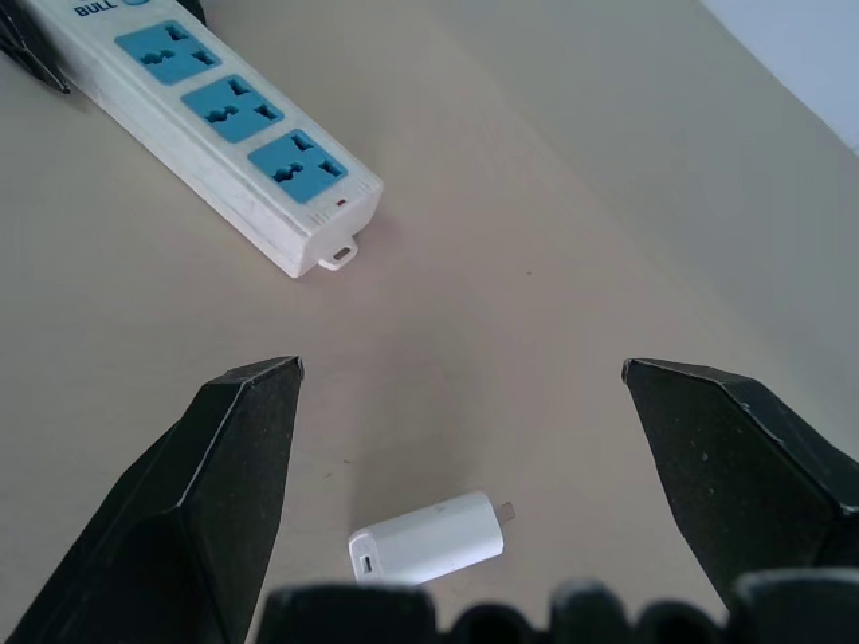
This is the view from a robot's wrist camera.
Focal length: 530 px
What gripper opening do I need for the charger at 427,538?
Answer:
0.02 metres
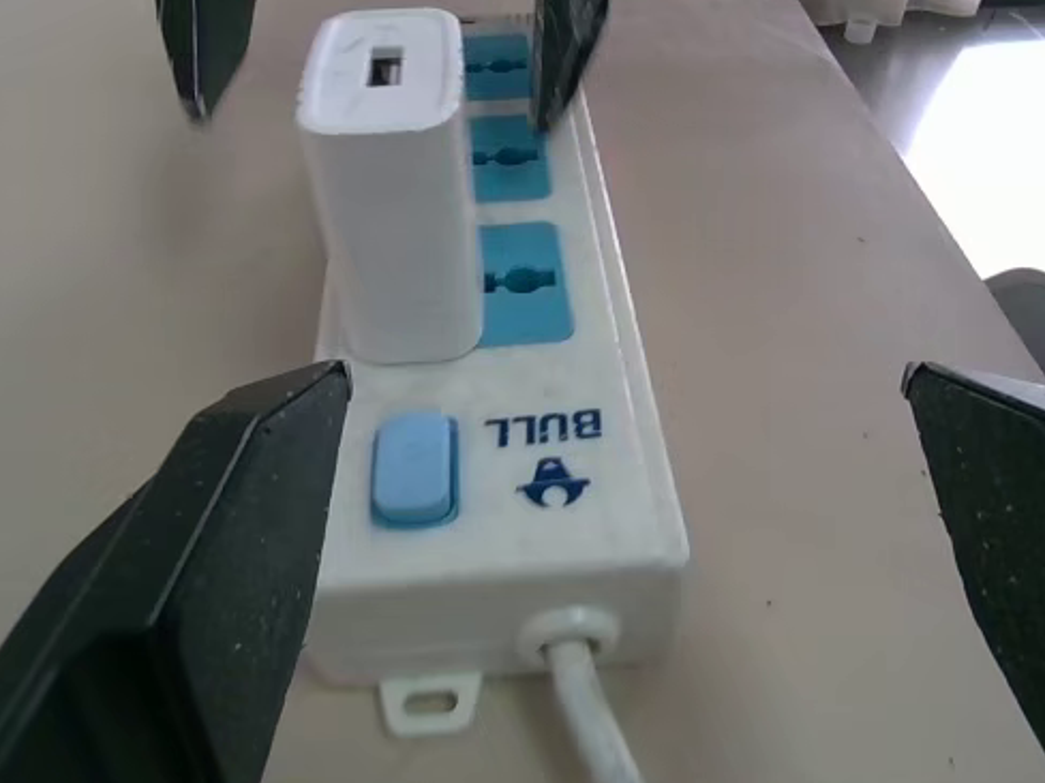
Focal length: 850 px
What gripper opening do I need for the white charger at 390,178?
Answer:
0.02 metres
